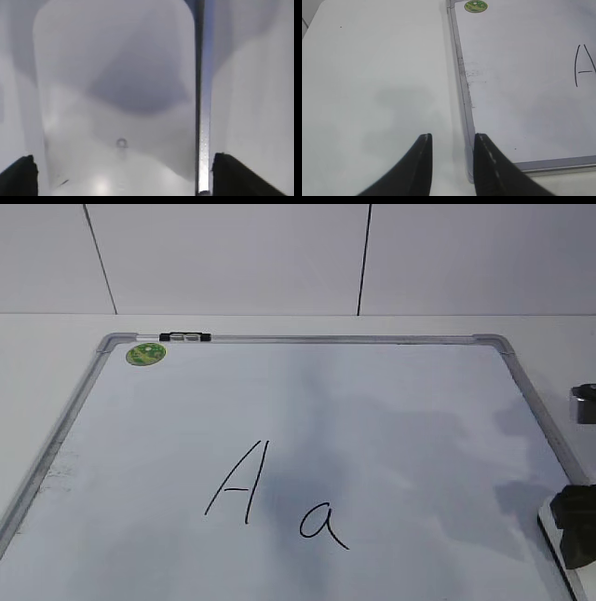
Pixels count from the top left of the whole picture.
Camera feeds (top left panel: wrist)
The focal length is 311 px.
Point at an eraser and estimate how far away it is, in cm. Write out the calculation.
Pixel: (116, 114)
Edge pixels: (44, 132), (194, 129)
Apparent size = √((194 − 44)² + (132 − 129)²) = 150 px
True size ≈ 6.2 cm
Distance = focal length × true size / apparent size = 311 × 6.2 / 150 = 12.9 cm
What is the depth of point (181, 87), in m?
0.127
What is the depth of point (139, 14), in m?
0.119
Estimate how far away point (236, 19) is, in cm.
15.9
